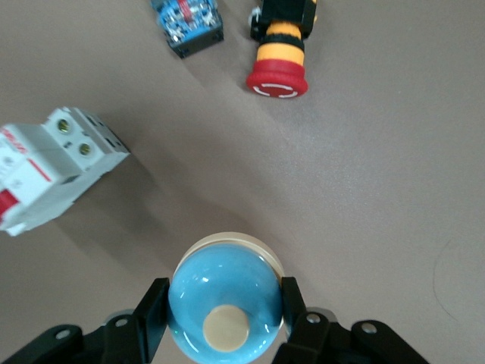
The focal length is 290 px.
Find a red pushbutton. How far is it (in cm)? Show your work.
Pixel: (275, 77)
Endpoints: (250, 74), (306, 82)
Size in the image = sqrt((306 - 250)^2 + (82 - 74)^2) = 57 px
Physical size ≈ 3.3 cm
Depth = focal length * physical size / size in the image = 290 * 3.3 / 57 = 16.8 cm
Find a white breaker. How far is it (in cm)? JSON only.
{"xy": [54, 159], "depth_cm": 15.2}
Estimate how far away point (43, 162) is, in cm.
14.4
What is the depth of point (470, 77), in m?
0.20
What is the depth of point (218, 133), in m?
0.20
